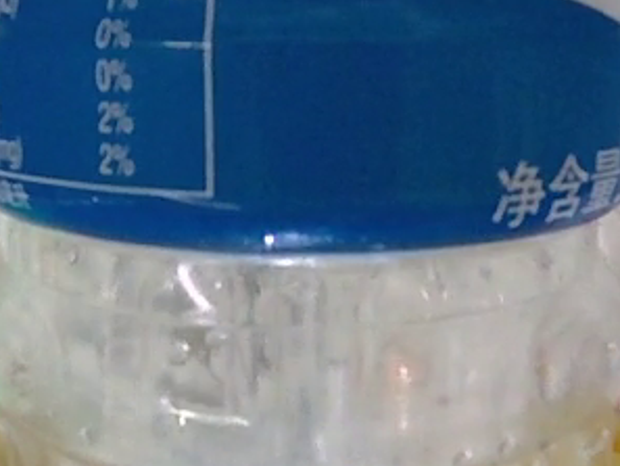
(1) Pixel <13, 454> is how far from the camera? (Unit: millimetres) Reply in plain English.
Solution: The estimated depth of pixel <13, 454> from the camera is 72 millimetres.
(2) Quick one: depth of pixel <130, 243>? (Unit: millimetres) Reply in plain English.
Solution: Measured from the camera, pixel <130, 243> is 61 millimetres away.
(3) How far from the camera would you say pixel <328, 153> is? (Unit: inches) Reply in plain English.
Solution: Measured from the camera, pixel <328, 153> is 2.2 inches away.
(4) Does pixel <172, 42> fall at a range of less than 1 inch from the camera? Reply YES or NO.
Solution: NO
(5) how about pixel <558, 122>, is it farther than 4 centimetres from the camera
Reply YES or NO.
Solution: YES
